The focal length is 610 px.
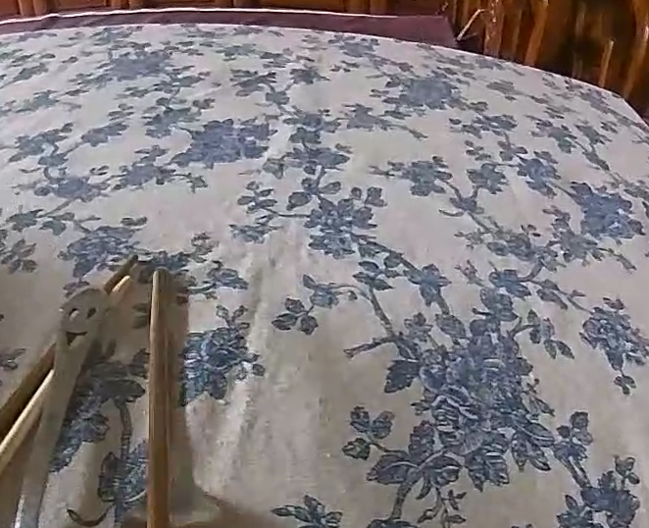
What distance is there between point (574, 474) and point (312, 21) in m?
0.986

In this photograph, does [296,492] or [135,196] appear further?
[135,196]

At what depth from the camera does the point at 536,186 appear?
1.147 ft

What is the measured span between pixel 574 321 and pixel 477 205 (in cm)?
9.0

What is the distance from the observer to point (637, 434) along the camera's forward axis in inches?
8.09

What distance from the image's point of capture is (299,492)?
6.61 inches

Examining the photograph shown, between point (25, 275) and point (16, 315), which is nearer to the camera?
point (16, 315)

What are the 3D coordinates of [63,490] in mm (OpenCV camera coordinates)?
(-76, 66, 156)

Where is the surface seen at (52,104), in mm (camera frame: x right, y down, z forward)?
(-185, -124, 397)

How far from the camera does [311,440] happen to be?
184 mm

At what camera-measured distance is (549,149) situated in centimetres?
40.3

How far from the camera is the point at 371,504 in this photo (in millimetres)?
168

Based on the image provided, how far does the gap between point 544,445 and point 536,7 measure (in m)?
0.584

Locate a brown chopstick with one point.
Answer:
(157, 420)

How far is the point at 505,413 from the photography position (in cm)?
20.4

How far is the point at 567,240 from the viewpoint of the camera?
1.006 feet

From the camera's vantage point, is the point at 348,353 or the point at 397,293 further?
the point at 397,293
